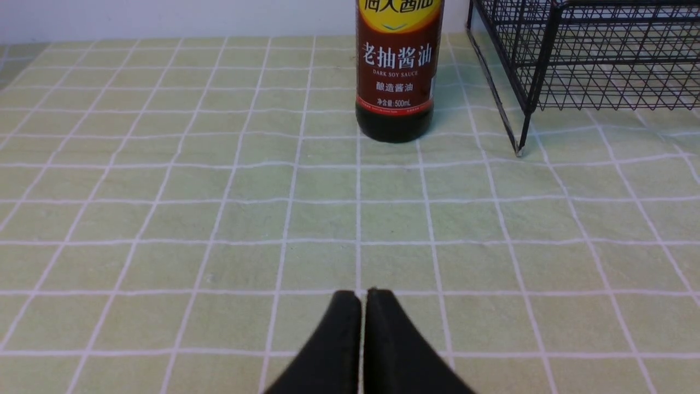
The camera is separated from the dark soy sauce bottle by 13.5 inches.
